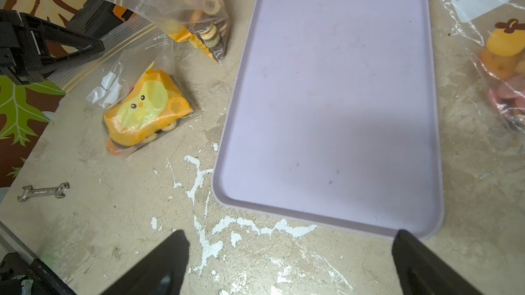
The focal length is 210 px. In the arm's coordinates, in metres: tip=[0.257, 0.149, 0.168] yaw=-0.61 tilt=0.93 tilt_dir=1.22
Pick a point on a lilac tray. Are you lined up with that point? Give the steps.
Lilac tray: pixel (329, 153)
Where the gripper would land if lowered vertically: (337, 232)
Gap right in the picture ≈ -0.002 m
Gap up in the picture ≈ 0.082 m
Picture right, in the arm's axes = (cos(yaw), sin(yaw)) = (cos(-0.61), sin(-0.61)) = (0.820, -0.573)
Picture up, in the arm's axes = (-sin(yaw), cos(yaw)) = (0.573, 0.820)
Move = gap right * picture right + gap up * picture up = -0.002 * (0.820, -0.573) + 0.082 * (0.573, 0.820) = (0.045, 0.068) m
Goal = tip + move = (0.257, 0.149) + (0.045, 0.068) = (0.302, 0.217) m
Length of the move = sqrt(0.045^2 + 0.068^2) = 0.082 m
Lined up (within 0.02 m)? 0.082 >= 0.02, so no
